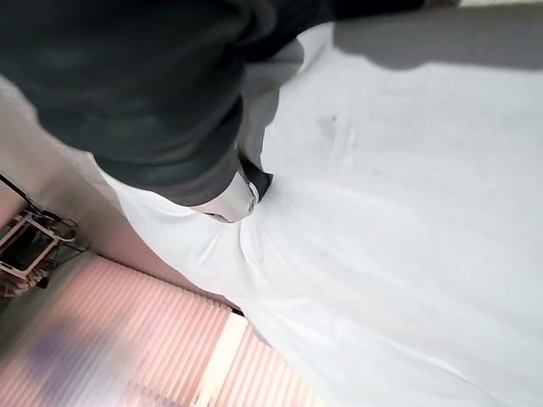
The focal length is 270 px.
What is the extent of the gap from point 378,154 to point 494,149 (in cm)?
4.2

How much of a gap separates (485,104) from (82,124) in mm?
136

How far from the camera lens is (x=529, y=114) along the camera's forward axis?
0.10 metres

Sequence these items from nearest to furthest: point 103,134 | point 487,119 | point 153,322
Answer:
point 103,134 → point 487,119 → point 153,322

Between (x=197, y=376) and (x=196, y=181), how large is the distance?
5.927 feet

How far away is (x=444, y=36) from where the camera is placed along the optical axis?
0.10 meters

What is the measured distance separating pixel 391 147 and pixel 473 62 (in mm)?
38

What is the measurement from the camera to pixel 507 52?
0.296ft

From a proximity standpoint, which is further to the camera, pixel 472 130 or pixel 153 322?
pixel 153 322

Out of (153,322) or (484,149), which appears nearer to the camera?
(484,149)

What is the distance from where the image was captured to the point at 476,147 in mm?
106

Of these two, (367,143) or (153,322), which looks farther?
(153,322)

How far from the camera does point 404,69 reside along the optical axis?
0.10 metres

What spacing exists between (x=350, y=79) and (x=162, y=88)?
0.250 ft

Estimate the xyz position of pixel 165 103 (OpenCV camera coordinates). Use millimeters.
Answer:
(-24, -28, 68)

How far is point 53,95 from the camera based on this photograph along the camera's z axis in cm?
6.2

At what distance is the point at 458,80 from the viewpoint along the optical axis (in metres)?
0.10

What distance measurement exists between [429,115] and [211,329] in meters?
1.82

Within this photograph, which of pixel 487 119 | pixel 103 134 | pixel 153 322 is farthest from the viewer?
pixel 153 322

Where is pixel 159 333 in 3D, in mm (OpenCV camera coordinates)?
(-649, 767, 1734)

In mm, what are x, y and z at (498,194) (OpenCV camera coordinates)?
(98, -8, 109)

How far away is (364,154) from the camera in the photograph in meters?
0.11

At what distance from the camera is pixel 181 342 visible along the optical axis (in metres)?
1.69
